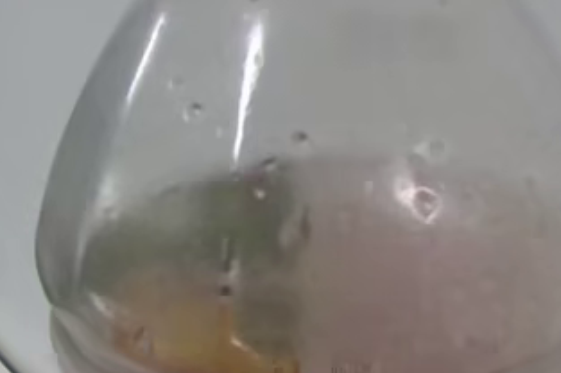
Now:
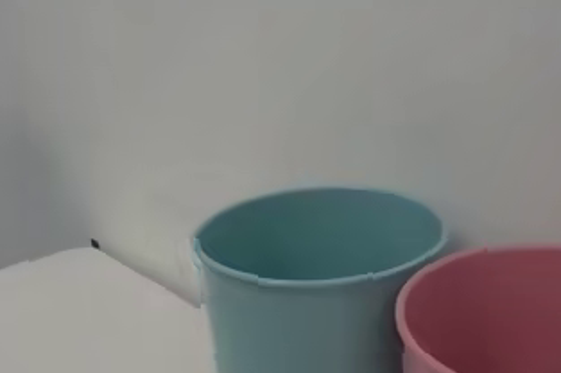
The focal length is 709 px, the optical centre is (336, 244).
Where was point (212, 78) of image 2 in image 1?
[35, 187]
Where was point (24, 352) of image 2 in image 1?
out of view
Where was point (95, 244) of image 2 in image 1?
out of view
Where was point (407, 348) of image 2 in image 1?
out of view
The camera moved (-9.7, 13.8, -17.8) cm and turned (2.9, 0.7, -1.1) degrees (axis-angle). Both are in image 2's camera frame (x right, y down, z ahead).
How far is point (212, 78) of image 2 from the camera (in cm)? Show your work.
Match in image 1: (35, 187)
Lens distortion: small
Corrected for the turn = (35, 187) rotated by (-2.9, -0.7, 1.1) degrees = (26, 217)
Shift in x = 26 - 212 = -186 px
Pixels from centre = 26 - 336 = -310 px
Depth = (focal length · move right - pixels from centre · move ahead) / shift = (709 · (-9.7) - (-310) · (-17.8)) / (-186) = (-6877.3 - 5518) / (-186) = -12395.3 / (-186) = 66.6 cm
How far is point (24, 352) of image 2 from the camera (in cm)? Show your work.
Match in image 1: out of view, so can't triangulate
Estimated depth ≈ 74.6 cm
